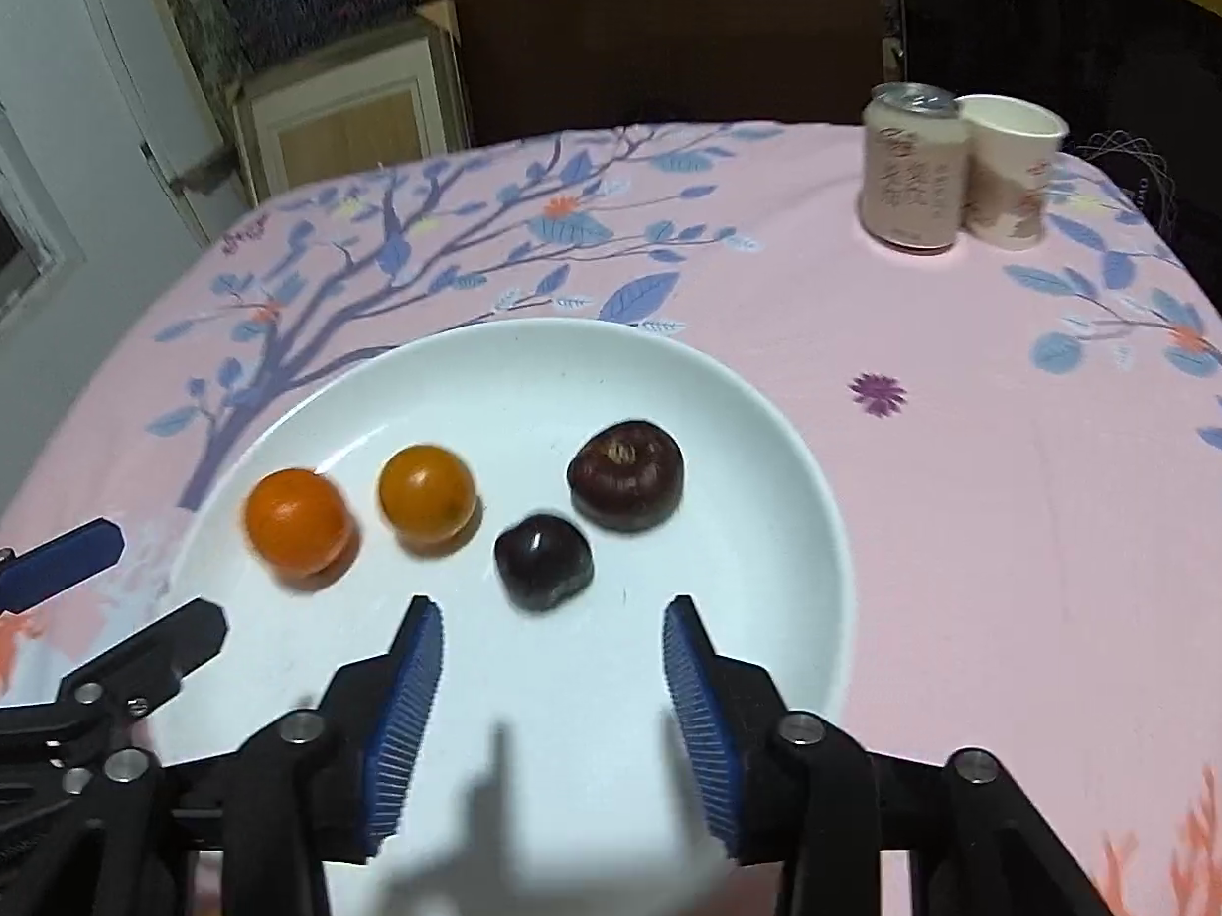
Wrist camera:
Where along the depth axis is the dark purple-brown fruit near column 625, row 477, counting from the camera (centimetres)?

Approximately 21.4 cm.

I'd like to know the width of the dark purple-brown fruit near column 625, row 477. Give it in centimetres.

Approximately 4.2 cm.

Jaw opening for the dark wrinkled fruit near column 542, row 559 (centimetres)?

Approximately 3.1 cm.

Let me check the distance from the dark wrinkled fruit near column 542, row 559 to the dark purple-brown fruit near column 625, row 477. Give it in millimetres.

Approximately 42 mm.

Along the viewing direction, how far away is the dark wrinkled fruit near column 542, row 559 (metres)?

Approximately 0.198 m.

